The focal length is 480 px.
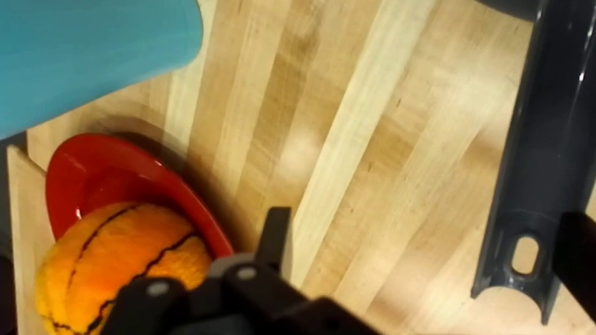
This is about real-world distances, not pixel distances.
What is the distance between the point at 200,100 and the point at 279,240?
0.826 feet

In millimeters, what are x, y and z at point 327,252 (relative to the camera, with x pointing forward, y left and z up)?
(346, -21, -61)

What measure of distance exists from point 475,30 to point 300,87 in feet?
0.38

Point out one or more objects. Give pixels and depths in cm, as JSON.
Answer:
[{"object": "plate", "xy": [89, 165], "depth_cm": 44.6}, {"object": "handle", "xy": [553, 134], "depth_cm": 15.7}]

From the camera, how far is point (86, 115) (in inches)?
17.88

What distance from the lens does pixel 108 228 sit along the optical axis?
14.56 inches

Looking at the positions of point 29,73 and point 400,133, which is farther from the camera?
point 400,133

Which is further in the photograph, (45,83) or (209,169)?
(209,169)

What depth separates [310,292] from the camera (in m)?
0.37

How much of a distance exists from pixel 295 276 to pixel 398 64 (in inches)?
7.39

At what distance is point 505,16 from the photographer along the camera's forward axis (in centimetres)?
22.4

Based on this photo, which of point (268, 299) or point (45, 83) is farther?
point (45, 83)

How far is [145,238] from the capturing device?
36.6 cm

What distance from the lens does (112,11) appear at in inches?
11.13

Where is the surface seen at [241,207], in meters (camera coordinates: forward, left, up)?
(0.380, 0.043, -0.032)

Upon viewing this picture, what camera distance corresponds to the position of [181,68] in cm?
36.3

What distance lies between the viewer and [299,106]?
31.4 centimetres

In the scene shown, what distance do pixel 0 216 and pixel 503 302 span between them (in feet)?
11.34
